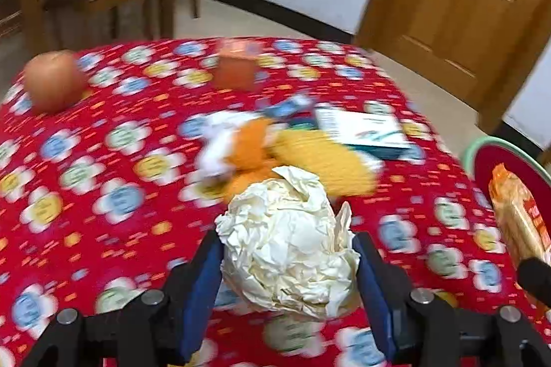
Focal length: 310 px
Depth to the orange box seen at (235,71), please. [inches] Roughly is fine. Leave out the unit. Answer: 13
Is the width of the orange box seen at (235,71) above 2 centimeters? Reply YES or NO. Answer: YES
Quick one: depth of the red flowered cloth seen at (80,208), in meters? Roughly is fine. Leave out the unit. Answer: 0.20
